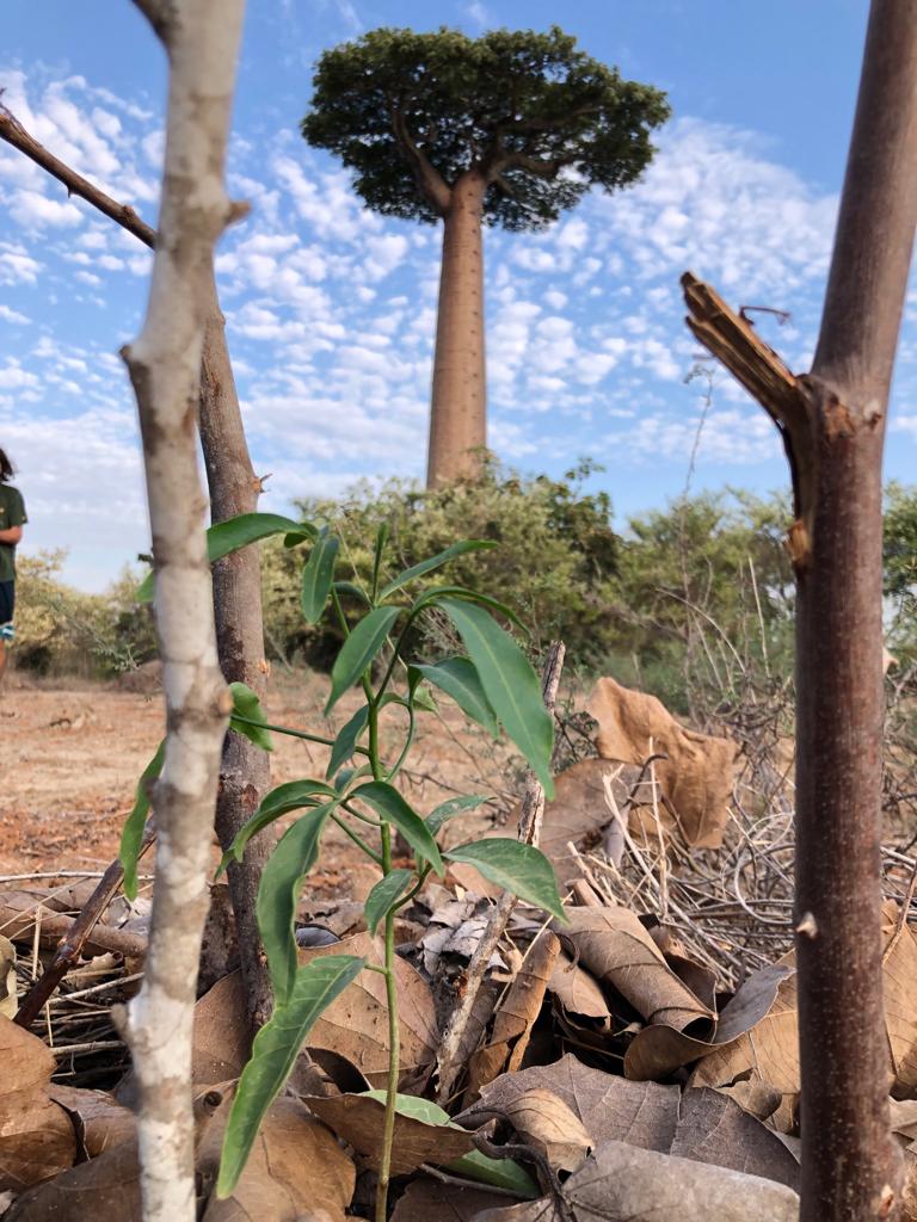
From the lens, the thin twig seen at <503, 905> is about 68.1 cm away.
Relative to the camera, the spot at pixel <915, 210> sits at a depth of 60.7 cm.
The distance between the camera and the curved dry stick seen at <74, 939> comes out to 69.6 cm.
